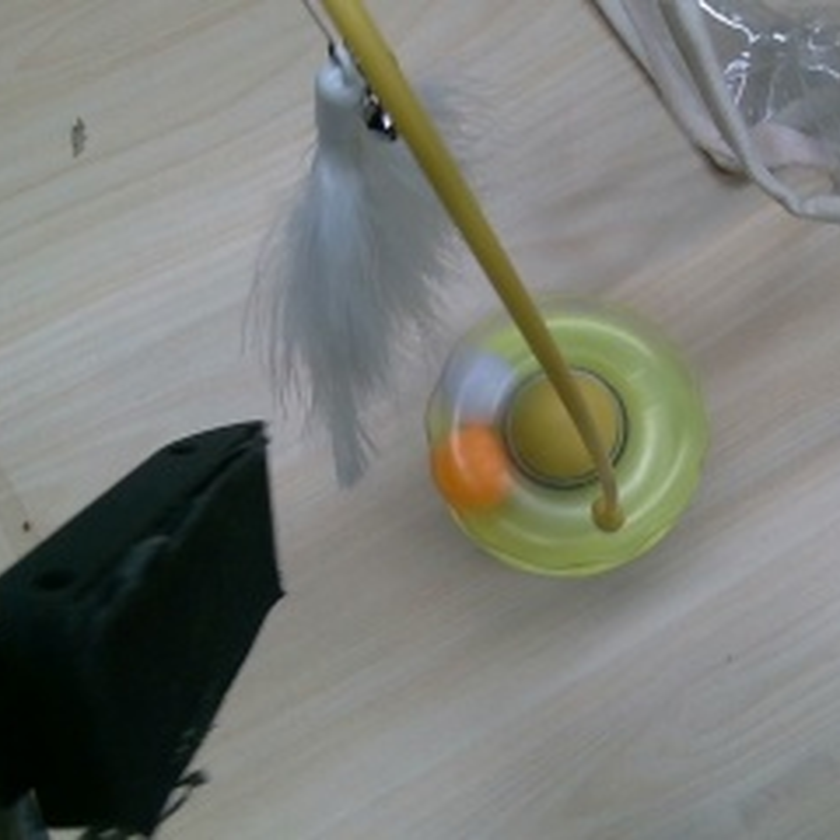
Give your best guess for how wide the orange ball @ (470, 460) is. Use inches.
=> 0.9 inches
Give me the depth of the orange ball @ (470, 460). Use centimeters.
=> 23.1 centimeters
